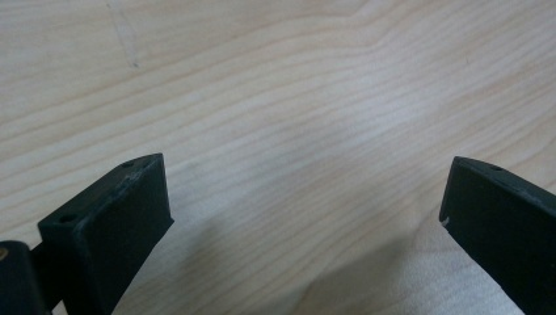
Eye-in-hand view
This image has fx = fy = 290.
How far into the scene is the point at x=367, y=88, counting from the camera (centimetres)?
14.4 centimetres

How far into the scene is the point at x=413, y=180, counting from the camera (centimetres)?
12.4 centimetres

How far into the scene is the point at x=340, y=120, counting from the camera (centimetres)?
13.7 centimetres

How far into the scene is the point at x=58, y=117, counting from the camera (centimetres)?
14.0 centimetres

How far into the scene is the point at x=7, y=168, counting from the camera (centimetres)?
12.9 centimetres

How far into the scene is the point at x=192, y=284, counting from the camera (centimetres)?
10.9 centimetres

